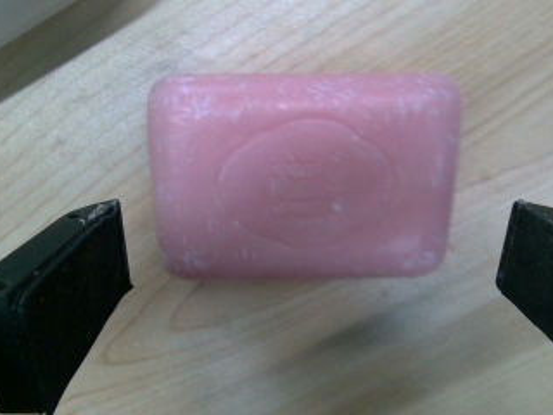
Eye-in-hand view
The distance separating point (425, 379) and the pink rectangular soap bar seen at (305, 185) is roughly 93 millimetres.
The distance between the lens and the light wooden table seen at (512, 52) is 112 millimetres.
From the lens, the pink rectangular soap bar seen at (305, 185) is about 90 millimetres away.
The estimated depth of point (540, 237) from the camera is 78 millimetres.
